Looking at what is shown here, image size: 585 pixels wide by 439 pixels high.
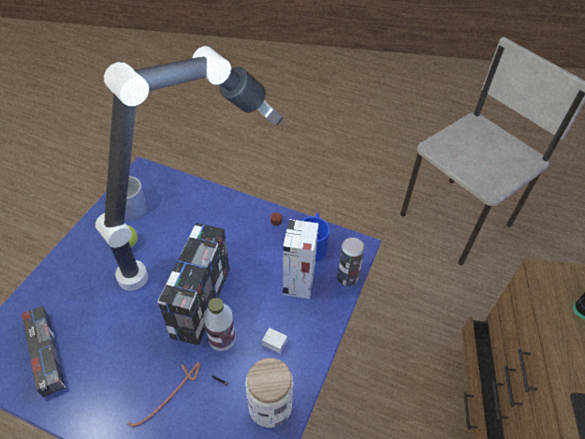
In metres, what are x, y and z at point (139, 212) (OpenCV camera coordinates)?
(-0.402, -0.020, 1.364)

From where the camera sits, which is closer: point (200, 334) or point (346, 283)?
point (200, 334)

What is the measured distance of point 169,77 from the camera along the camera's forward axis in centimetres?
94.4

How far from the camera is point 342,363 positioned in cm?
209.8

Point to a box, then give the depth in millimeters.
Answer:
(195, 284), 1059 millimeters

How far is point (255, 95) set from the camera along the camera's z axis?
1.104 meters

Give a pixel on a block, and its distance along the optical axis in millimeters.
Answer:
(274,340), 1135 millimeters

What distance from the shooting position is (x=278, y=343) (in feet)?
3.710

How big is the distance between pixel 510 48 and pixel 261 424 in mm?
1827

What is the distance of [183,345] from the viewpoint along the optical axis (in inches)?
45.25

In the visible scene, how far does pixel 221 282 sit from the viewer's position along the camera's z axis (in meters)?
1.224

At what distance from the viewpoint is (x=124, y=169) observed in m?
0.998

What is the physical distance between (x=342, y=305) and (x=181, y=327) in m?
0.377

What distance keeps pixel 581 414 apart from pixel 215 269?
41.20 inches

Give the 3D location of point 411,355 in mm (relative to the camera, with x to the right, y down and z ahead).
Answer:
(494, 565, 2126)

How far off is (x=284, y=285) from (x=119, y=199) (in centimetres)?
41.6

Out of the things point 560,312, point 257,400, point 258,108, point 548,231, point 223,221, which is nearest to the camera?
point 257,400

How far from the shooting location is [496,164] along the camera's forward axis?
2.201 m

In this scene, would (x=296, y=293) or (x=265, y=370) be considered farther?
(x=296, y=293)

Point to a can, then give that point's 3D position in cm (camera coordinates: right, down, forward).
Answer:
(350, 261), at (13.3, 9.6, 117.2)
